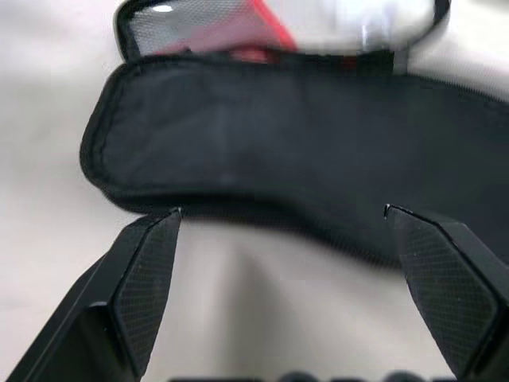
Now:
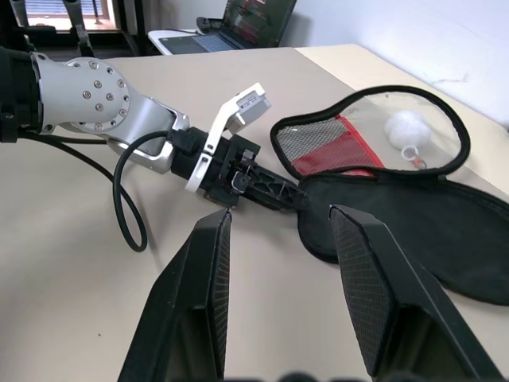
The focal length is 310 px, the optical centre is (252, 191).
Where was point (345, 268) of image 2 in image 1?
on the gripper
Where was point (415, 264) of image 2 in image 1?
on the gripper
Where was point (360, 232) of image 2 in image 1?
on the gripper
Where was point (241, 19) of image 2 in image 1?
out of view
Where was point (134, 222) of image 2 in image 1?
out of view
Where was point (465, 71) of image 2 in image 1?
out of view
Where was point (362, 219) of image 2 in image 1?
on the gripper
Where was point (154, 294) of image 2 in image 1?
on the gripper
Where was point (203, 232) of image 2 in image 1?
on the gripper
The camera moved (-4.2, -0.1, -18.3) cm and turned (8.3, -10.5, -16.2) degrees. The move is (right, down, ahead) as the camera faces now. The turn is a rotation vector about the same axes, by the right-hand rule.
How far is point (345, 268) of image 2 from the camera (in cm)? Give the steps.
Same point in image 1: it moves with the camera, so can't triangulate
Depth by eye ≈ 8.7 cm
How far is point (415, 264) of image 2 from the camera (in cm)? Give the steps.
Same point in image 1: it moves with the camera, so can't triangulate
Depth by eye ≈ 6.7 cm
